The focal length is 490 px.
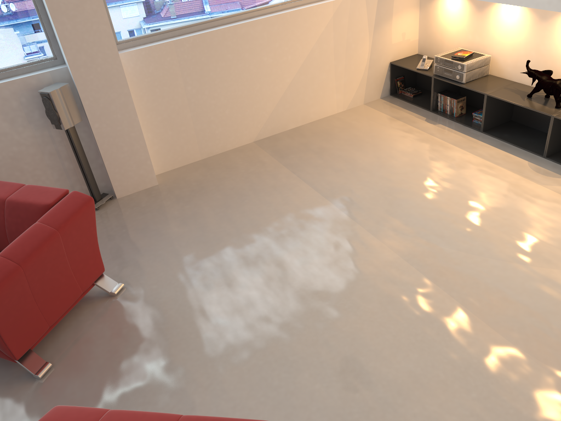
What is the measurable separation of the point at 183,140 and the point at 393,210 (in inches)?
86.0

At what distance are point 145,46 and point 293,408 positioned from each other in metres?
3.24

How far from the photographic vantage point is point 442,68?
4.92 meters

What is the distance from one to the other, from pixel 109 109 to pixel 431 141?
298 centimetres

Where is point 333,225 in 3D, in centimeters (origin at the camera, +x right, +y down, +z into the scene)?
(41, 12, 376)

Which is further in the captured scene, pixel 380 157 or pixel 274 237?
pixel 380 157

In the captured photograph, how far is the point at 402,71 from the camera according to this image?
570 centimetres

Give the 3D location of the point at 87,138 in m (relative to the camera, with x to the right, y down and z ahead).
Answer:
(-1.72, -0.64, 4.34)

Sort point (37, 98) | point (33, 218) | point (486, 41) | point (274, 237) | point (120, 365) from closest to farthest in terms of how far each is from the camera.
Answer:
point (120, 365)
point (33, 218)
point (274, 237)
point (37, 98)
point (486, 41)

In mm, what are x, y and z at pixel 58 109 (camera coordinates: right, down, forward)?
(-1765, -803, 3860)

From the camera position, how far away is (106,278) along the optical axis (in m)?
3.40

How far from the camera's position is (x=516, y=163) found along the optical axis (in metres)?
4.19

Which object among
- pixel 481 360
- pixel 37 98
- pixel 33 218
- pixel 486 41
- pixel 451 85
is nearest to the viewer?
pixel 481 360

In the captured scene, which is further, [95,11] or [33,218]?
[95,11]

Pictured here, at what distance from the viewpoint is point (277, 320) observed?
9.88ft

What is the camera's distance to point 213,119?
15.9 ft

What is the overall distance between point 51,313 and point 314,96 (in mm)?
3450

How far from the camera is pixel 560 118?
3934mm

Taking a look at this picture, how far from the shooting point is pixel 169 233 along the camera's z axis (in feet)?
13.0

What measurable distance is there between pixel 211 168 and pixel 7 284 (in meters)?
2.44

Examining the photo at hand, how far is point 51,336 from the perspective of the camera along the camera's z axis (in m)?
3.13

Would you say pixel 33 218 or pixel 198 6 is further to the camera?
pixel 198 6

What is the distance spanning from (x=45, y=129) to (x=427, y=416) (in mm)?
3657
